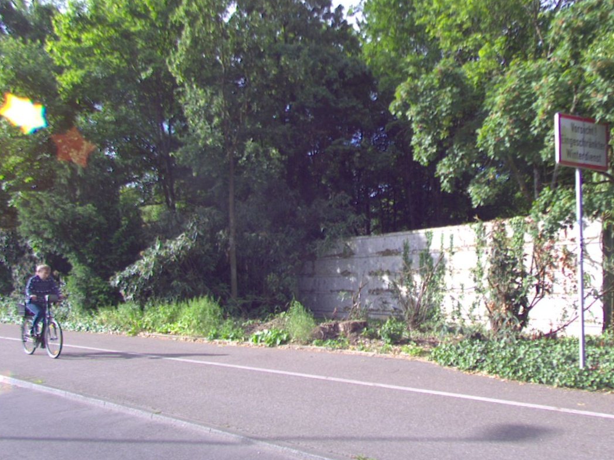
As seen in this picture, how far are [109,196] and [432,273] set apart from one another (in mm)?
9792

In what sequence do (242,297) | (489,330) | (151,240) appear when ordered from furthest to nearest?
(242,297) → (151,240) → (489,330)

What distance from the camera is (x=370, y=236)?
1782cm

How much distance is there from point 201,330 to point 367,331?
3.32 metres

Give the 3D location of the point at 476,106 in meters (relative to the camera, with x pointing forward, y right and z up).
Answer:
(7.92, 2.31, 1.62)

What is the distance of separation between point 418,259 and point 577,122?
30.6ft

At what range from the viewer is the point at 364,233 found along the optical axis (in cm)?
1806

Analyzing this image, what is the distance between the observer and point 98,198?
17792 mm

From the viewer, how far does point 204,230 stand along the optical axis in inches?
702

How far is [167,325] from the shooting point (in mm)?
12313

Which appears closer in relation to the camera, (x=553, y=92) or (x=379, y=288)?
(x=553, y=92)

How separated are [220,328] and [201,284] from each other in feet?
9.08

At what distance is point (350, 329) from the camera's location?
32.8 ft

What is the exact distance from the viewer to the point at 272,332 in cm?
1019

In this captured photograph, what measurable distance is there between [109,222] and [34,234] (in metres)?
3.88

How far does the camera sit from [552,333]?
23.6ft

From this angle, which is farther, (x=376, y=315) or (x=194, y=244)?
(x=194, y=244)

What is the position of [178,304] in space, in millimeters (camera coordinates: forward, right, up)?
(14350, -3094, -1779)

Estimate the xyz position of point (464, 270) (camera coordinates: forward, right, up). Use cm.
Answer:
(1461, 402, -99)

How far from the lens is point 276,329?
10.4m

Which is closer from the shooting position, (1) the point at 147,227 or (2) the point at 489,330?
(2) the point at 489,330

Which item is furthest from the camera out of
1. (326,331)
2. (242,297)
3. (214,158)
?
(214,158)

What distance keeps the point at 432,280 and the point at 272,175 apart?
9.41 meters
